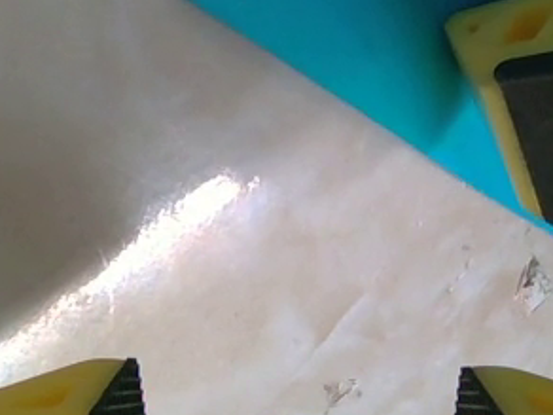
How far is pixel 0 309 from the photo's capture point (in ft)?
0.37

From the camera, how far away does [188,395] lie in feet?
0.45

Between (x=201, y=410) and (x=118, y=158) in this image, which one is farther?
(x=201, y=410)

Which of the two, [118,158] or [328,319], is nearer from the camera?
[118,158]

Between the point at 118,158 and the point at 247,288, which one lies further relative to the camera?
the point at 247,288

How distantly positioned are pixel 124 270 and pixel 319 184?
41 mm

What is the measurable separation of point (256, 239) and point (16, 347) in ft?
0.14

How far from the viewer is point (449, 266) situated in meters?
0.17

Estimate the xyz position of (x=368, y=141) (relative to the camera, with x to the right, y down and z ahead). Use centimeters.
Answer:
(1.8, -1.3, 14.8)

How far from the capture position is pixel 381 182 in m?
0.15

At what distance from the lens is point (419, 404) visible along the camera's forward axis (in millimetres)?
174

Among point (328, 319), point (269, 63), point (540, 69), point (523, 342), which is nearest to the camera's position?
point (540, 69)

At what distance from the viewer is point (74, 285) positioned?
11.9 centimetres

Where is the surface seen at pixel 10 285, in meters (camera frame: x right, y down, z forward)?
(-0.039, 0.011, 0.113)

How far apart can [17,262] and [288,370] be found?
2.32 inches

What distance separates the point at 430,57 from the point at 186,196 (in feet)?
0.19

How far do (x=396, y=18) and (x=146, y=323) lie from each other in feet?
0.23

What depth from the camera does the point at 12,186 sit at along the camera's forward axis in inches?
4.33

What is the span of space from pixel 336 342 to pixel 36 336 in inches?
2.42

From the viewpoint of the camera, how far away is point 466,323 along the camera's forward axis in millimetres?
177

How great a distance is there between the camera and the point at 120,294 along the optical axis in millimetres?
124

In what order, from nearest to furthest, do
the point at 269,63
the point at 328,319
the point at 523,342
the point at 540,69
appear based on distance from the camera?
1. the point at 540,69
2. the point at 269,63
3. the point at 328,319
4. the point at 523,342

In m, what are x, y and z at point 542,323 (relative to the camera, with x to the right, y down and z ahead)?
(0.069, 0.030, 0.195)
